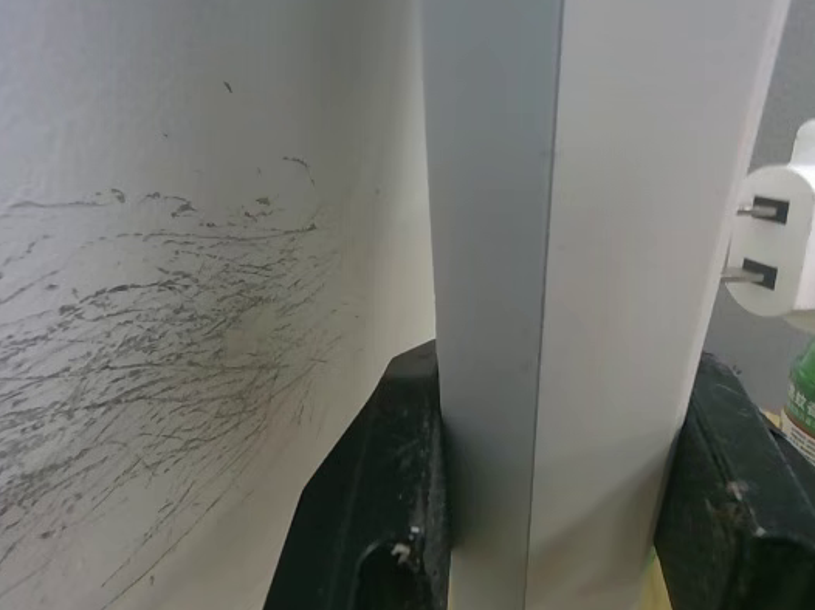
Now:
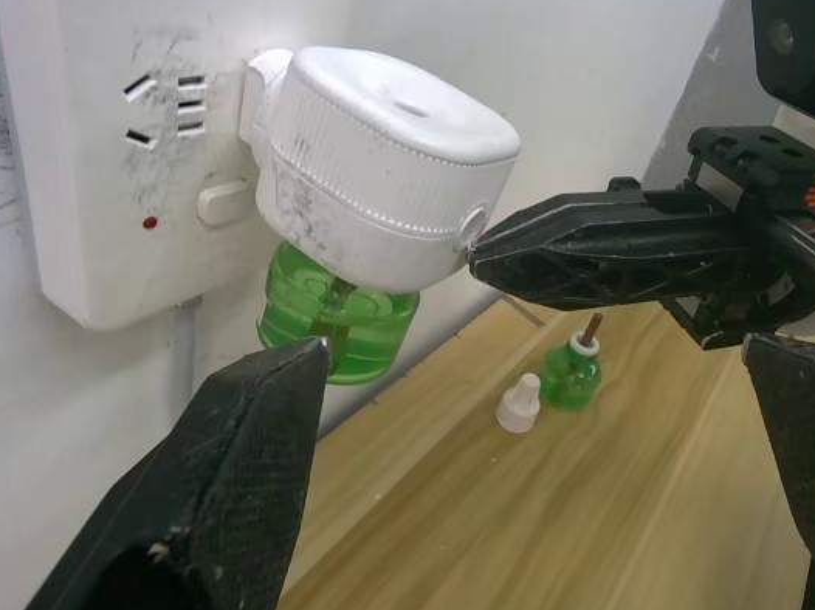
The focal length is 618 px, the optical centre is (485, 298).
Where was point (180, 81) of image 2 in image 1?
moved
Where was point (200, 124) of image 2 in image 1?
moved
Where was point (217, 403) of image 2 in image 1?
on the gripper
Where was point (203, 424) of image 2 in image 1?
on the gripper
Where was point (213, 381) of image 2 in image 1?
on the gripper
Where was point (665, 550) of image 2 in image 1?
out of view
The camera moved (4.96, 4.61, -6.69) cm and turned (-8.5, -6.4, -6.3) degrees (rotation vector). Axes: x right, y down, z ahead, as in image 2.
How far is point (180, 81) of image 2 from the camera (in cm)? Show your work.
In image 1: it moved, so can't triangulate
Estimated depth ≈ 14.2 cm
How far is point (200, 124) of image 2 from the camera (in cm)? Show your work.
In image 1: it moved, so can't triangulate
Estimated depth ≈ 15.2 cm
